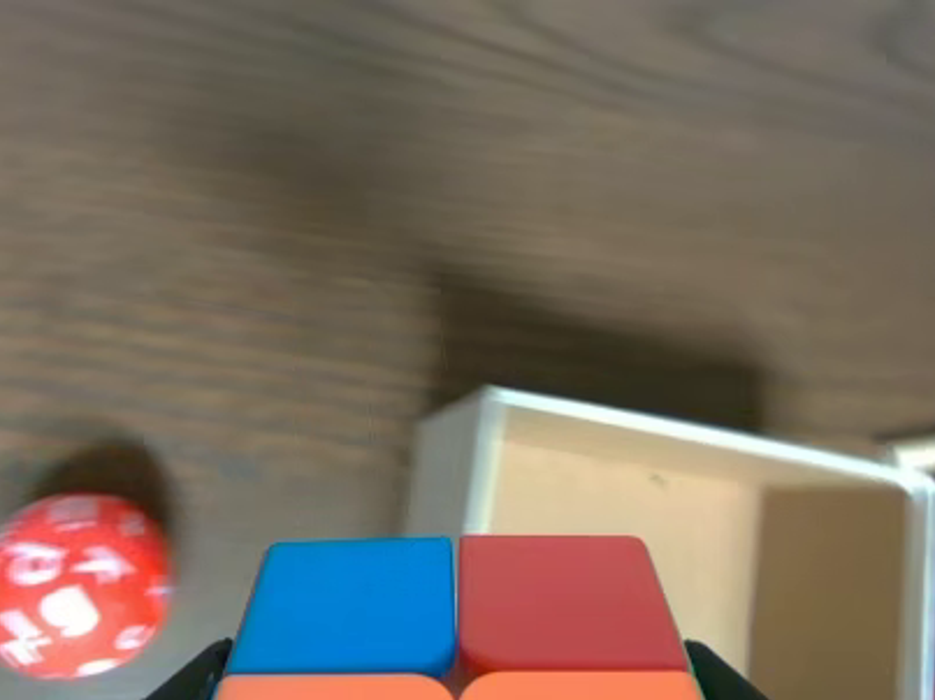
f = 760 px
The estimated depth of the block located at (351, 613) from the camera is 84mm.
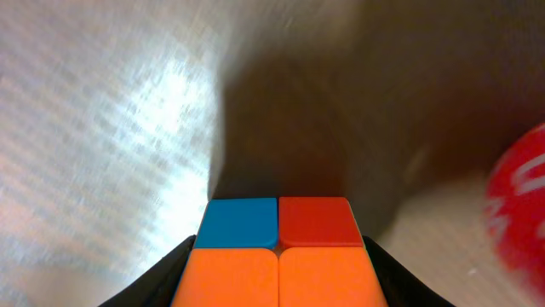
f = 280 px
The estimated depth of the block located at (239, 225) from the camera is 83mm.
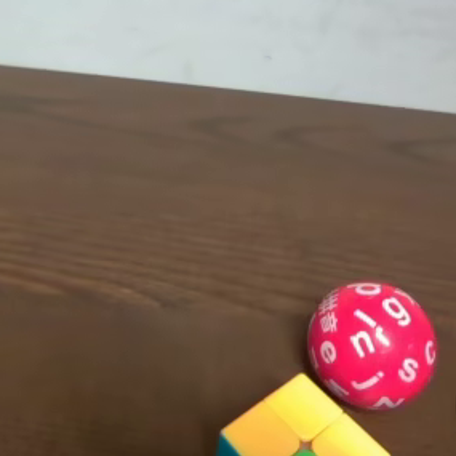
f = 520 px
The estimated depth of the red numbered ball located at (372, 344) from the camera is 245mm.
